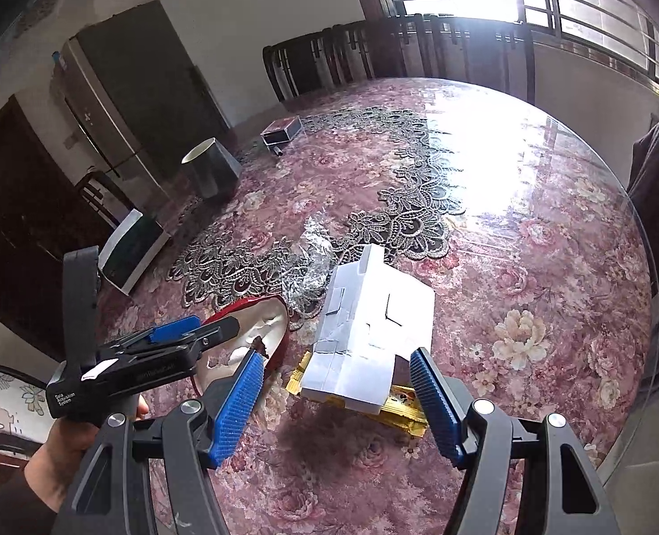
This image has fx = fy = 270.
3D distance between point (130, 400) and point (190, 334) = 7 centimeters.
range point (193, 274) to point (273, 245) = 14 centimeters.
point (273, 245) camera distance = 37 centimeters.
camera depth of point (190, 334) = 17 centimeters.
